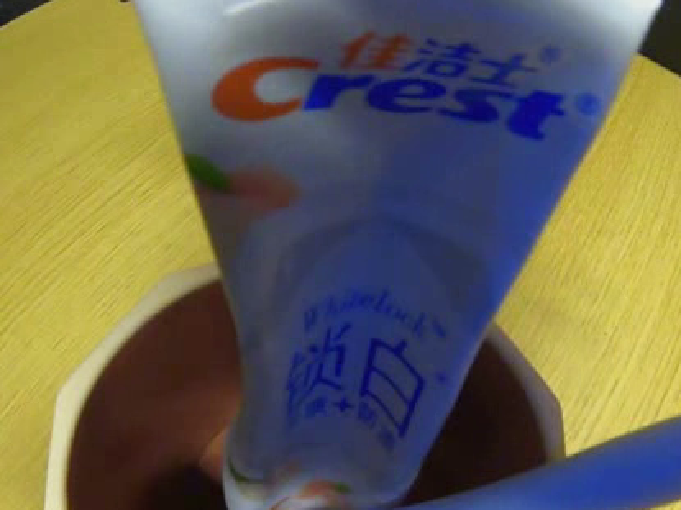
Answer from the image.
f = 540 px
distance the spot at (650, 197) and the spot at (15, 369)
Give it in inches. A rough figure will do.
12 in
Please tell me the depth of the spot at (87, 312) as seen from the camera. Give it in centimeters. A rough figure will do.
19 cm
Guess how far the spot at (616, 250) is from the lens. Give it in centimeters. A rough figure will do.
22 cm
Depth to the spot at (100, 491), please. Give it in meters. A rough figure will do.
0.07 m
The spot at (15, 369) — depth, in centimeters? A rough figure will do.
18 cm
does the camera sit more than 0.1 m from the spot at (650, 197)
yes
